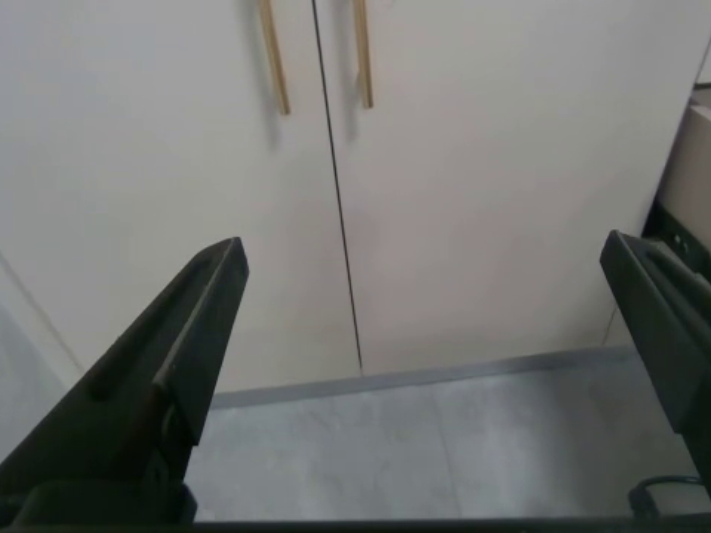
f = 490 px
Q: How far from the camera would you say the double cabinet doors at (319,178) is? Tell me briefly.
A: 20.2 inches, roughly.
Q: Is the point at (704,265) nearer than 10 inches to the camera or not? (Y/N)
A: N
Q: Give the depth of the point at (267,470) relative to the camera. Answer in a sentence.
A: The depth is 31.8 inches.
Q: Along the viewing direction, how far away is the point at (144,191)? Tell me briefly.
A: 20.0 inches or so.
